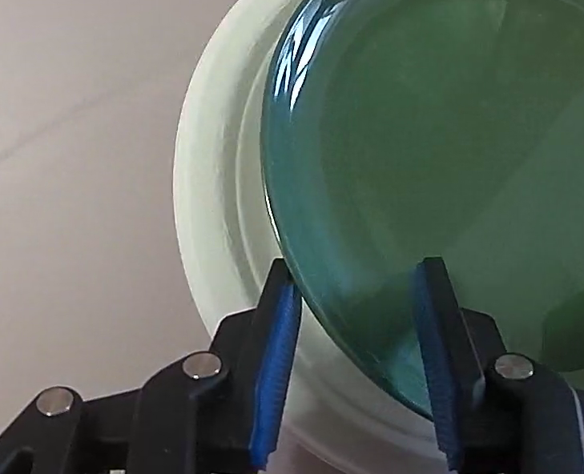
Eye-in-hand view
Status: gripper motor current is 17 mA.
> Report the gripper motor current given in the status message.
The gripper motor current is 17 mA.
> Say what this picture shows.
The picture shows a robot gripper with its dark fingers at the rim of a shiny green dish stacked on a white plate.
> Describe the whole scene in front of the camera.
A glossy green dish rests on top of a larger white plate, which sits on a plain greyish surface. Two dark gripper fingers reach in from the bottom of the view, one on each side of the green dish's rim.
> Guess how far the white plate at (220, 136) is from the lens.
15 cm or so.
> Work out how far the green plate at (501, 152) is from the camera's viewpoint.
Depth: 14 cm.
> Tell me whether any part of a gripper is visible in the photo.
Yes, two dark gripper fingers are visible.
